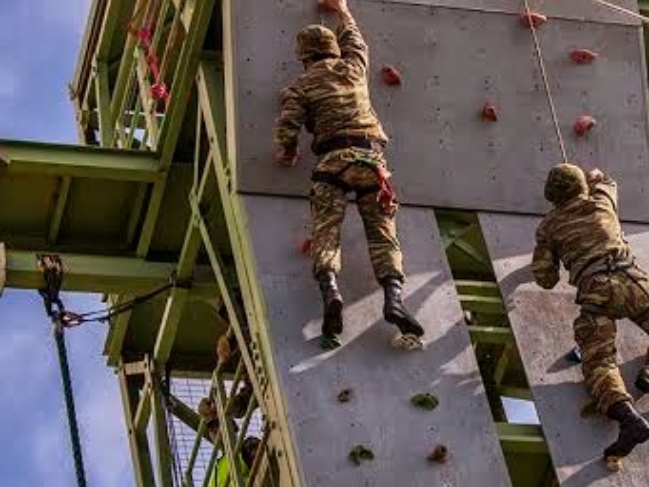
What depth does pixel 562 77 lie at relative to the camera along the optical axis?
2029 centimetres

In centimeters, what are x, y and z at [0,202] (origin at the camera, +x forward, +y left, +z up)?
(2105, 263, 33)

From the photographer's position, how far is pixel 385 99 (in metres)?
19.8

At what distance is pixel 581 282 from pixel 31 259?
16.3ft

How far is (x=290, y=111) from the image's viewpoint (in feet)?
62.2

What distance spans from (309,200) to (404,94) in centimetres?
138

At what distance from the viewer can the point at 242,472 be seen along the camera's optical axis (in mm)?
20513

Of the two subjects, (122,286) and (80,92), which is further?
(80,92)

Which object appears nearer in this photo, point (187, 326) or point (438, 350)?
point (438, 350)

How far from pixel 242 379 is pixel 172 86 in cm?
243

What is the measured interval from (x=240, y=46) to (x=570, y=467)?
4.23 meters

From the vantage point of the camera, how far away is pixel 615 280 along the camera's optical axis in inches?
725

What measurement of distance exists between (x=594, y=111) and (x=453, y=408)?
3377mm

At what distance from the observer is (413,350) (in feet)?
59.8

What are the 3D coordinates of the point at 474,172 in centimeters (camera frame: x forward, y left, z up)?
(1968, -115, 55)

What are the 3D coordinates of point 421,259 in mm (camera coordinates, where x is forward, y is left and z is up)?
(18930, -715, -120)

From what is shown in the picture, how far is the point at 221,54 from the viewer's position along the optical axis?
20347 mm

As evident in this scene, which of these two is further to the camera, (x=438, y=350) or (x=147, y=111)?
(x=147, y=111)

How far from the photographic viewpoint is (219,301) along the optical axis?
21271 mm

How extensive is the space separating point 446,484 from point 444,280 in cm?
191

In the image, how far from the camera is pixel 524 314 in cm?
1891
